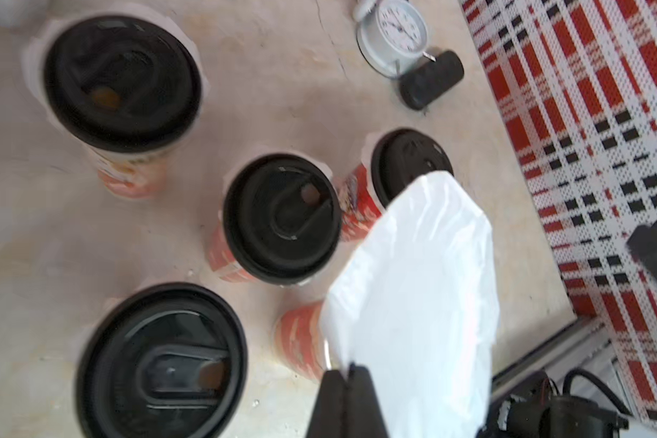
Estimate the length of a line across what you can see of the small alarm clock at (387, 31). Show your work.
Physical size ≈ 12.1 cm
Edges: (360, 49), (419, 12)
Size in the image = sqrt((419 - 360)^2 + (49 - 12)^2) = 70 px
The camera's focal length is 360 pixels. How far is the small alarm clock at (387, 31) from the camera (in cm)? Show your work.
Depth = focal length * physical size / size in the image = 360 * 12.1 / 70 = 62.2 cm
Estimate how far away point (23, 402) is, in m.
0.291
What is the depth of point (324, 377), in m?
0.088
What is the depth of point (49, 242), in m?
0.329
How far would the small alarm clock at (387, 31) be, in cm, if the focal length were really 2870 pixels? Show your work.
Depth = focal length * physical size / size in the image = 2870 * 12.1 / 70 = 496.1 cm
